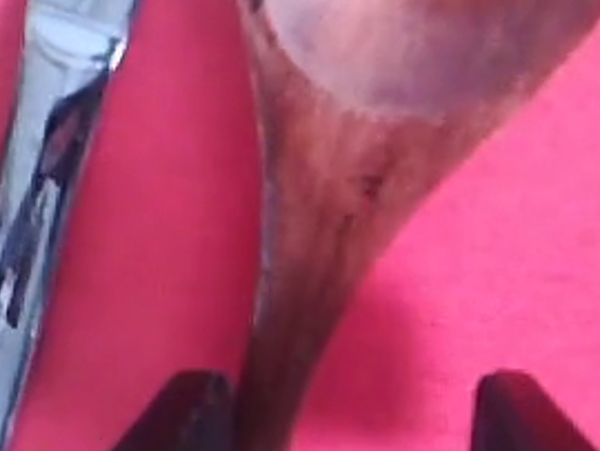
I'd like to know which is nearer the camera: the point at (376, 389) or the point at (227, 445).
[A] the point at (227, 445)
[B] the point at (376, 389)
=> [A] the point at (227, 445)
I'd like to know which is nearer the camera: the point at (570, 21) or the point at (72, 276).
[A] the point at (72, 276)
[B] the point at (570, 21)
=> [B] the point at (570, 21)
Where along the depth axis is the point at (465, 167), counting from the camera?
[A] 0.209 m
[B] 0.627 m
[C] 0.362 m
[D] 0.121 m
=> [D] 0.121 m
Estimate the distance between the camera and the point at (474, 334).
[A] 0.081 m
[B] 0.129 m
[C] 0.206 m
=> [B] 0.129 m
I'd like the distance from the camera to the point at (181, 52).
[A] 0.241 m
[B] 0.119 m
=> [B] 0.119 m
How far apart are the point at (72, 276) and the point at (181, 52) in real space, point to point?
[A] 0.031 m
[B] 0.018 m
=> [A] 0.031 m
